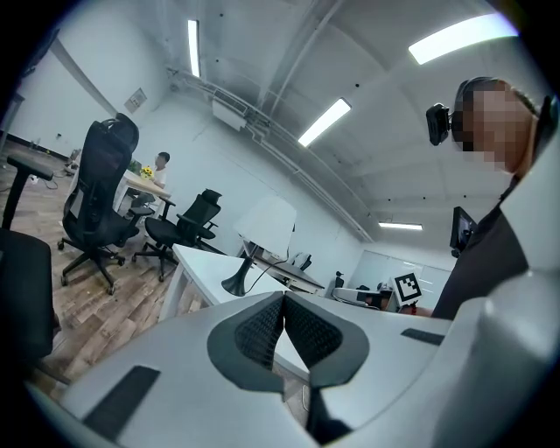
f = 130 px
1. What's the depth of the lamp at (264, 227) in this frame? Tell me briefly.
Around 1.3ft.
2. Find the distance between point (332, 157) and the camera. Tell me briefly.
Somewhere near 11.1ft.
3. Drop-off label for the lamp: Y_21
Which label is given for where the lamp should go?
Y_21
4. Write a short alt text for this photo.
A wide-angle gripper view of a bright office with black chairs, a table lamp on a white table and a person wearing a head-mounted device.
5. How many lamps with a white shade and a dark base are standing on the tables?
One
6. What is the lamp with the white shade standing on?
The lamp is standing on a white table.
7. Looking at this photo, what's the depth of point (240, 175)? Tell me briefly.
10.6ft.
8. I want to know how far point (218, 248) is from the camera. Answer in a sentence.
The depth is 10.2ft.
